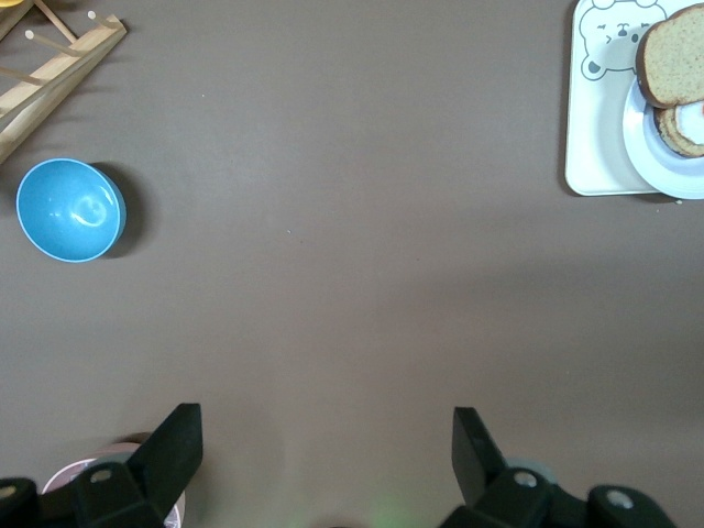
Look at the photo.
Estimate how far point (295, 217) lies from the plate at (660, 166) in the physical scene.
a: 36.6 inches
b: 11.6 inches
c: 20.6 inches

c: 20.6 inches

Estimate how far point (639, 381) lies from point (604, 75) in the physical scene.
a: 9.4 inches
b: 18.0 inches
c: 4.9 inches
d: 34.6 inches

b: 18.0 inches

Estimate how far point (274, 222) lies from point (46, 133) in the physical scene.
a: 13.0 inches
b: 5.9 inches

a: 13.0 inches

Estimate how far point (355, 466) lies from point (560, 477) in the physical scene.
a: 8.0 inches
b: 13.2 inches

b: 13.2 inches

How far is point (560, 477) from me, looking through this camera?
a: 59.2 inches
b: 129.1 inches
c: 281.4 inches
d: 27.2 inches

d: 27.2 inches

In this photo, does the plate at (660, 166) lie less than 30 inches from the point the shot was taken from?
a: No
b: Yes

b: Yes

